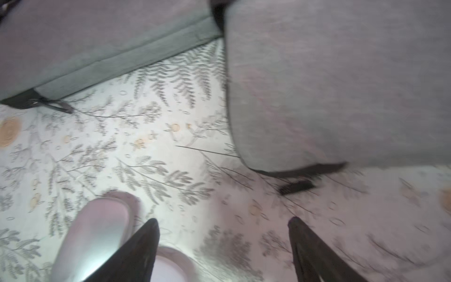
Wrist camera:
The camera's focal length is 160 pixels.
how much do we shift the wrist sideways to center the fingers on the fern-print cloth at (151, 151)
7.6 cm left

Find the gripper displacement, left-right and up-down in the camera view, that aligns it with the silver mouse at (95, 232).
11.0 cm left, 3.9 cm down

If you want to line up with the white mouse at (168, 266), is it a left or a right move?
Left

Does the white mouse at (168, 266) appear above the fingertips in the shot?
No

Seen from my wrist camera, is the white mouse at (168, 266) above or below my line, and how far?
5.2 cm down

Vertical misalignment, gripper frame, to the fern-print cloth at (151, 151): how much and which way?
0.3 cm up

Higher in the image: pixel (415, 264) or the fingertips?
The fingertips

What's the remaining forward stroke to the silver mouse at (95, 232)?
2.5 cm

